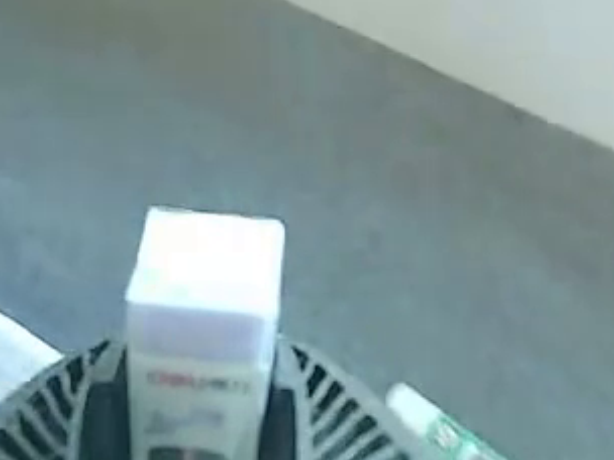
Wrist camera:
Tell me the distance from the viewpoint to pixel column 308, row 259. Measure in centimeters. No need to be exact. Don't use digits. forty-nine centimetres
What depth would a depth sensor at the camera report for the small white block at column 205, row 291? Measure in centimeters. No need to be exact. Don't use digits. eleven centimetres
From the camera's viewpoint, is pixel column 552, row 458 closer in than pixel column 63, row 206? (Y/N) Y
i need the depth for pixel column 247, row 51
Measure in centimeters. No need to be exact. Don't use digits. sixty-two centimetres
